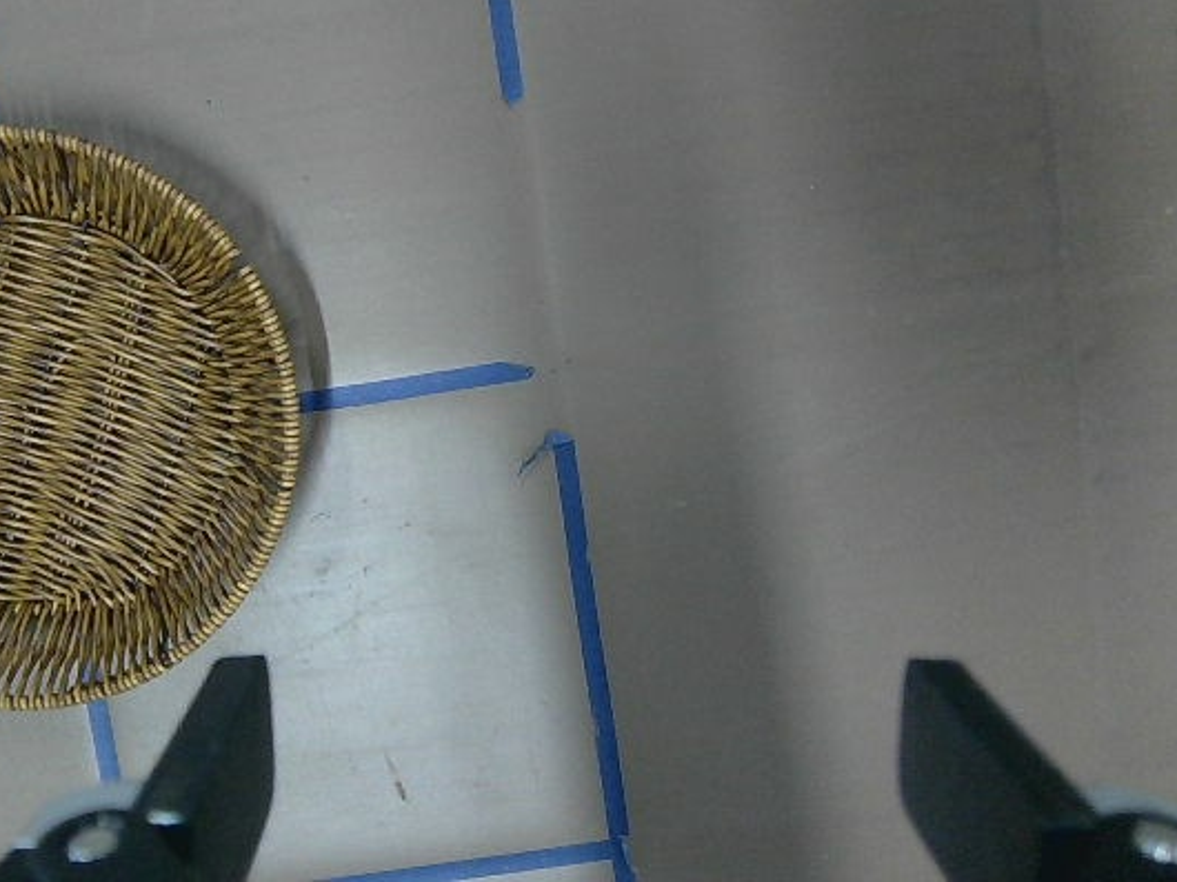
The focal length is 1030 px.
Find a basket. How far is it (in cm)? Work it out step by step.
Location: (16, 281)
Endpoints: (31, 129), (31, 707)
Size in pixels = 707 - 129 = 578 px
Real size ≈ 25.2 cm
Depth = focal length * real size / size in pixels = 1030 * 25.2 / 578 = 44.9 cm
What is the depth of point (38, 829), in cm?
48.8
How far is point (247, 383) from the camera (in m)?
0.458
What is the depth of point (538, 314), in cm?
46.8
